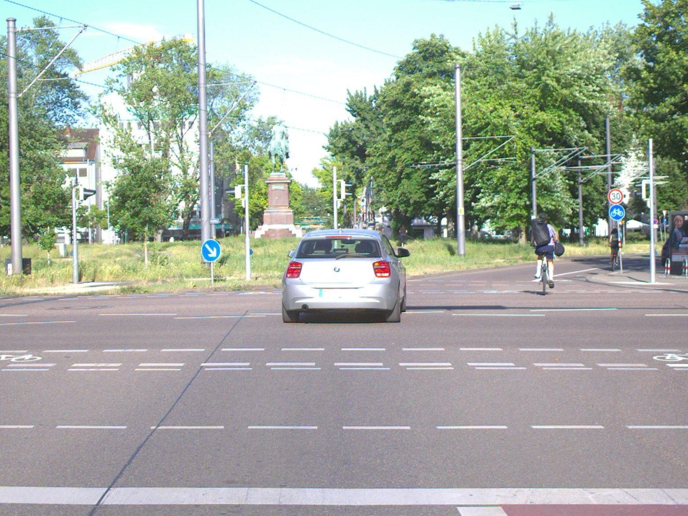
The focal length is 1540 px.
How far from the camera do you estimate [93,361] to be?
16526 mm

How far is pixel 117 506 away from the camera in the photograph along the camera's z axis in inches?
331

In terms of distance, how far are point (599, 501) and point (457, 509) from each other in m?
0.84

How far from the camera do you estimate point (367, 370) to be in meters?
15.6

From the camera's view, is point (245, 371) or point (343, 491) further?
point (245, 371)

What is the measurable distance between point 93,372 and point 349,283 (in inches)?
271

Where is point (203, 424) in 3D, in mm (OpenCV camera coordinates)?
(-1072, 1260, 11712)

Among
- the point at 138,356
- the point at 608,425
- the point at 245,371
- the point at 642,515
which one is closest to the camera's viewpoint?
the point at 642,515

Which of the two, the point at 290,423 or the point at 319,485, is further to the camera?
the point at 290,423

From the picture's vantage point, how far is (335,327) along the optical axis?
2158 cm

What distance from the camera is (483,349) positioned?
1809cm

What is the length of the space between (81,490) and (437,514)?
209 cm

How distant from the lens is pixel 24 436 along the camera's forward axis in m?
10.9

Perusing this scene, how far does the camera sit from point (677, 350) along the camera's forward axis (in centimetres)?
1779

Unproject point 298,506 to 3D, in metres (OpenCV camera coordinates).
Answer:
(-0.25, 1.35, 8.42)

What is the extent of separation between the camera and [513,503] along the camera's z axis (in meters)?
8.54

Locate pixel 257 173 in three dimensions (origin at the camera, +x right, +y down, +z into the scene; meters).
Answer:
(-2.63, -2.57, 46.76)

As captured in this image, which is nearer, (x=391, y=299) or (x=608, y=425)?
(x=608, y=425)

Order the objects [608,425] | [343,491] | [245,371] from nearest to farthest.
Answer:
[343,491] → [608,425] → [245,371]

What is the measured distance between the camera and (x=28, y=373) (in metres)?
15.4

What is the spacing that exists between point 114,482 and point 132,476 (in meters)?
0.41

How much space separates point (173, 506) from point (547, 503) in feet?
6.77

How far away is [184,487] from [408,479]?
134 cm
